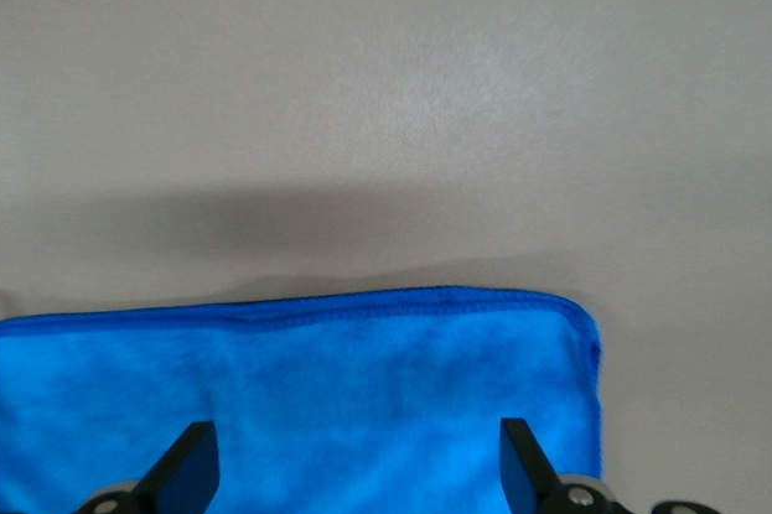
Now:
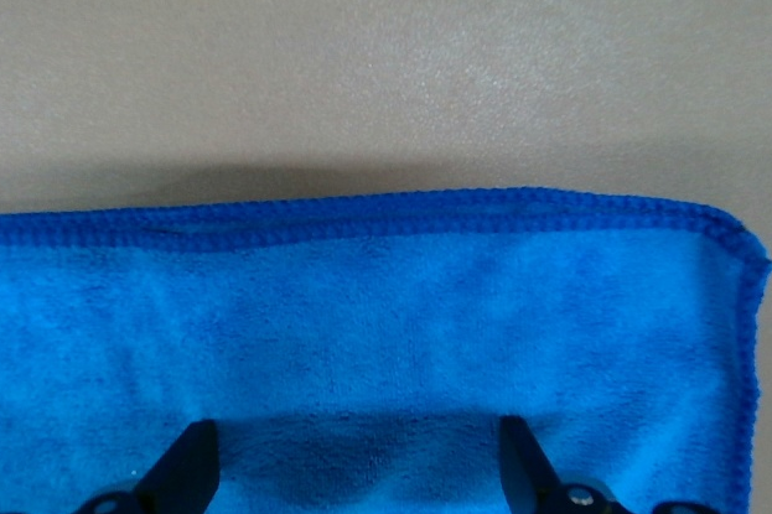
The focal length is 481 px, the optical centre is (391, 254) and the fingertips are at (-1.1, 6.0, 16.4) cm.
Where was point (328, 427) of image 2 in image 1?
[339, 433]
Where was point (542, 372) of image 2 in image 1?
[470, 398]
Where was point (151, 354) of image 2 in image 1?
[224, 393]
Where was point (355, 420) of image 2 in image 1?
[354, 431]
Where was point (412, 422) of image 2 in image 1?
[390, 432]
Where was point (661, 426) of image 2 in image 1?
[548, 431]
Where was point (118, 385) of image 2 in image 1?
[203, 414]
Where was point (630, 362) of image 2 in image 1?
[526, 391]
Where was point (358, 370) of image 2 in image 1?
[355, 400]
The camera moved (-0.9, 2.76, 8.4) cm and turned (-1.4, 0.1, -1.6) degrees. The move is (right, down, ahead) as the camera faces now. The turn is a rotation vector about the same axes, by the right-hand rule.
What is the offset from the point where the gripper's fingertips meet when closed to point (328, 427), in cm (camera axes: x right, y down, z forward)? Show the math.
Same point in image 1: (339, 433)
Lens distortion: small
Corrected for the turn = (339, 433) rotated by (1.4, -0.1, 1.6) degrees = (334, 418)
Parallax in y = 418 − 427 = -9 px, too small to triangulate
Depth ≈ 14.9 cm
Right of the camera = (x − centre x) × depth ÷ focal length = (328 − 391) × 14.9 ÷ 481 = -2.0 cm
Down from the camera = (y − centre y) × depth ÷ focal length = (427 − 254) × 14.9 ÷ 481 = 5.4 cm
Offset = (right, down, depth) − fingertips = (-2.0, 5.4, 14.9) − (-1.1, 6.0, 16.4) = (-0.9, -0.6, -1.5) cm
Would the fingertips close on that exact spot? yes
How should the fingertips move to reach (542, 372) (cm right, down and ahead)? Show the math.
Same point in image 1: (470, 398)
Lens distortion: small
Corrected for the turn = (470, 398) rotated by (1.4, -0.1, 1.6) degrees = (465, 387)
Parallax in x = 465 − 542 = -77 px
Pixels from centre = 465 − 391 = 74 px
Depth = (focal length × move right − pixels from centre × move ahead) ÷ parallax = (481 × (-0.9) − 74 × 8.4) ÷ (-77) = (-432.9 − 621.6) ÷ (-77) = -1054.5 ÷ (-77) = 13.7 cm
Right of the camera = (x − centre x) × depth ÷ focal length = (542 − 391) × 13.7 ÷ 481 = 4.3 cm
Down from the camera = (y − centre y) × depth ÷ focal length = (372 − 254) × 13.7 ÷ 481 = 3.4 cm
Offset = (right, down, depth) − fingertips = (4.3, 3.4, 13.7) − (-1.1, 6.0, 16.4) = (5.4, -2.6, -2.7) cm
Would the fingertips close on that exact spot? no
